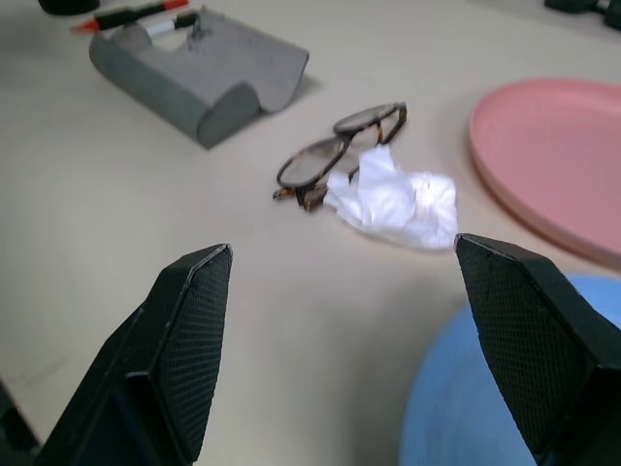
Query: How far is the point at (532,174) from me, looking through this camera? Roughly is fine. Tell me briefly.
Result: Around 26 cm.
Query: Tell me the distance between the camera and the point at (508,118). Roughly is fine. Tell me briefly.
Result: 30 cm from the camera.
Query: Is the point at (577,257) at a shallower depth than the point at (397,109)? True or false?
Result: true
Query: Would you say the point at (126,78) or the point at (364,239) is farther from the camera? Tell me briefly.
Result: It would be the point at (126,78).
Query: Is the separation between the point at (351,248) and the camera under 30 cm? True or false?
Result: true
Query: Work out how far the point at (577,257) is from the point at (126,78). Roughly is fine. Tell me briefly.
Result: Just about 35 cm.
